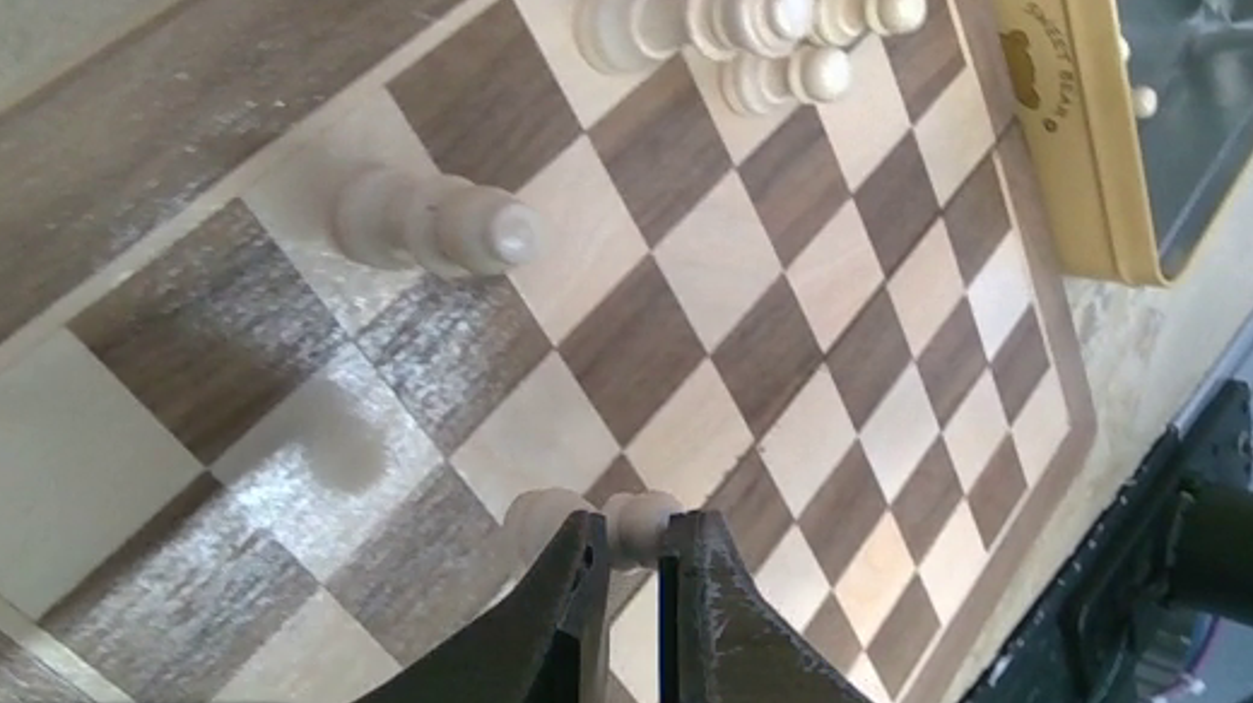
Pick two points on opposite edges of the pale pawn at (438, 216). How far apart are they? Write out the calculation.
Actual size ≈ 1.4 cm
Edge pixels: (429, 271), (445, 176)
Size in the image = sqrt((445 - 429)^2 + (271 - 176)^2) = 96 px
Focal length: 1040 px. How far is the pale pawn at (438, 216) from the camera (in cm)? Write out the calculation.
Depth = focal length * actual size / size in the image = 1040 * 1.4 / 96 = 15.2 cm
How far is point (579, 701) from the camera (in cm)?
8.1
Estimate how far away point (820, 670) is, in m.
0.089
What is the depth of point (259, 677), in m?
0.170
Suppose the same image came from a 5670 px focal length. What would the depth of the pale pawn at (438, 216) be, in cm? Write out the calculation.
Depth = focal length * actual size / size in the image = 5670 * 1.4 / 96 = 82.7 cm
